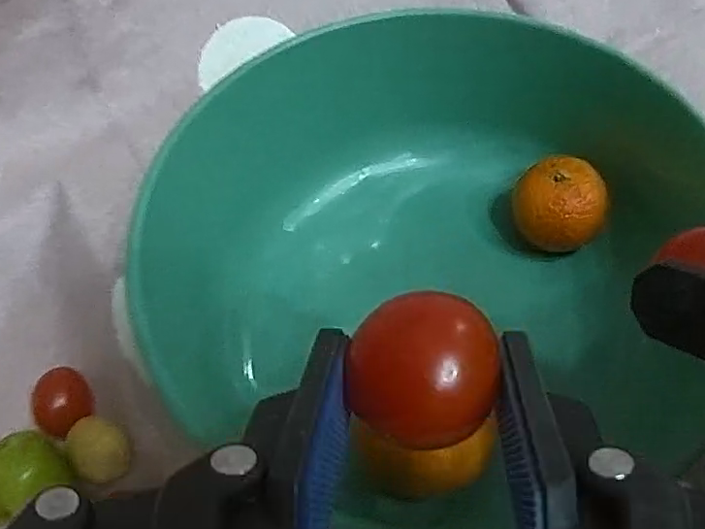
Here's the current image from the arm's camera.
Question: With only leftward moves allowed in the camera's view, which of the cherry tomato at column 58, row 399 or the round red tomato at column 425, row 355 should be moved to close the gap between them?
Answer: the round red tomato

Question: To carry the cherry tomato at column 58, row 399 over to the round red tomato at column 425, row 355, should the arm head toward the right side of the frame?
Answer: yes

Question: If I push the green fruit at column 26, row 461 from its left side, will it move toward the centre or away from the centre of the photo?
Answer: toward the centre

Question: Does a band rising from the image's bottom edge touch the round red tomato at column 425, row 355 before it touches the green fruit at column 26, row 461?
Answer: no

